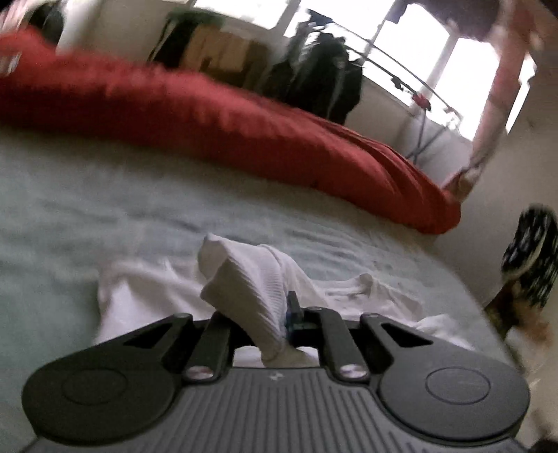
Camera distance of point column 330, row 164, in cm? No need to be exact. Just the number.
52

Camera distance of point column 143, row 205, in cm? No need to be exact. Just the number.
29

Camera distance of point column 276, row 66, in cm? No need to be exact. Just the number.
149

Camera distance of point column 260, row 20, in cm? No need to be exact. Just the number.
157

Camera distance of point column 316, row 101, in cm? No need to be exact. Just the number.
120

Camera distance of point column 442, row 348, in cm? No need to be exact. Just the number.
6

